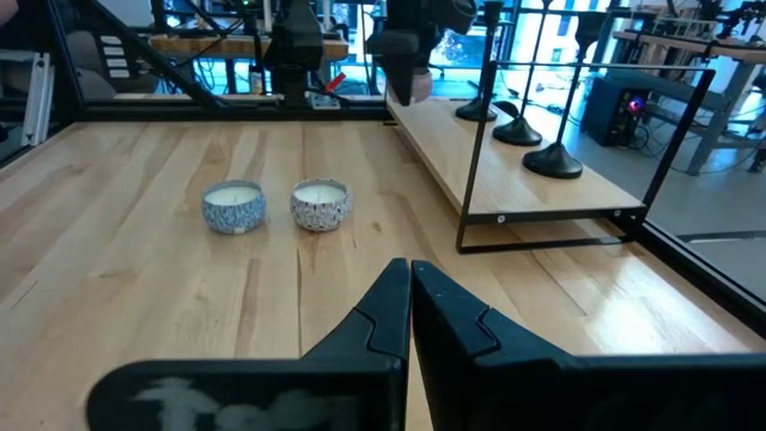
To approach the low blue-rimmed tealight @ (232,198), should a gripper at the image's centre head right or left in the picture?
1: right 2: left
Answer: 2
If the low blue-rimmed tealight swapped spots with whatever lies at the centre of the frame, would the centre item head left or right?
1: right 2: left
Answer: 2
